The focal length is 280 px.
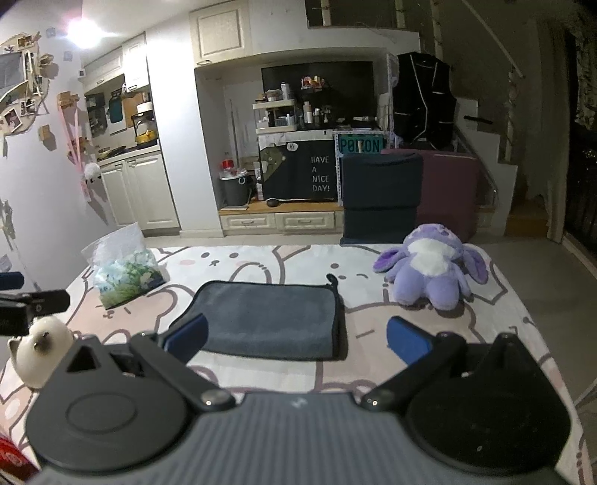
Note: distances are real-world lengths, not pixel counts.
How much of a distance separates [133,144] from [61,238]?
2078mm

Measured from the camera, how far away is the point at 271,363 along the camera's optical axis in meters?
0.411

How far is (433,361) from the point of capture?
0.069m

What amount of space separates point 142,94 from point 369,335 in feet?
9.650

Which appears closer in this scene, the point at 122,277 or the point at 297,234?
the point at 122,277

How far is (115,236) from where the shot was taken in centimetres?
53.8

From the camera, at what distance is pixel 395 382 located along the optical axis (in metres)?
0.061

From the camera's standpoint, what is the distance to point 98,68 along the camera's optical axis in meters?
1.668

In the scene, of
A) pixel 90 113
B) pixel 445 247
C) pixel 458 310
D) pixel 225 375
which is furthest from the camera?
pixel 90 113

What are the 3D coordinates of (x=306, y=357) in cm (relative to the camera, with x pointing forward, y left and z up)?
(40.6, -1.3, -15.9)

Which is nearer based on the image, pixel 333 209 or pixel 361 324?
pixel 361 324

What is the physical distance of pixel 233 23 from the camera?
1.419m

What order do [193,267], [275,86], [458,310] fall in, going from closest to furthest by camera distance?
1. [458,310]
2. [193,267]
3. [275,86]

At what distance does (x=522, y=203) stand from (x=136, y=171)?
3.760 m

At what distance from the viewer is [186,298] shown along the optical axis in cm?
56.4

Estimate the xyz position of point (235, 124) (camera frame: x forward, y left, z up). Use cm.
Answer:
(229.5, 57.0, 117.8)

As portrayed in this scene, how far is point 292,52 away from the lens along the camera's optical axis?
5.267 ft

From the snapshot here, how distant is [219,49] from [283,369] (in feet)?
6.825

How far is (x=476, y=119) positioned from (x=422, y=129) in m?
0.468

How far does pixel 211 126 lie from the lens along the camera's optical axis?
2.040 meters

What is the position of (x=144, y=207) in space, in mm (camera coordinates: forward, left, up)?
(2397, 1502, 447)

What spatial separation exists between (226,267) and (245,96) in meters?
2.090

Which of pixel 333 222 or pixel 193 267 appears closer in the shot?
pixel 193 267
